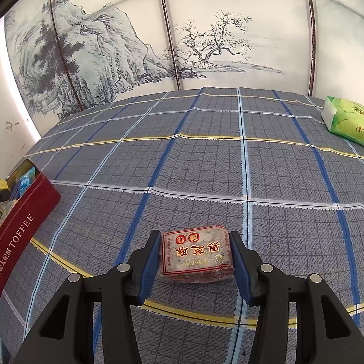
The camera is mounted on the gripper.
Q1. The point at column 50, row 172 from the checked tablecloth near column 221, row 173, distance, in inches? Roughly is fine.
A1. ~13 inches

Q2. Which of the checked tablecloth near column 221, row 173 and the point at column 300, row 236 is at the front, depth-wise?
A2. the point at column 300, row 236

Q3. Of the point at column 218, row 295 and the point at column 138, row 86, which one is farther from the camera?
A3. the point at column 138, row 86

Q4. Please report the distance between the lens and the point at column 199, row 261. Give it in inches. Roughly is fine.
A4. ~4 inches

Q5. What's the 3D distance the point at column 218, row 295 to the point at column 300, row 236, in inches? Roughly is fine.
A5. ~3 inches

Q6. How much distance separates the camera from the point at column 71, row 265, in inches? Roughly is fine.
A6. ~5 inches

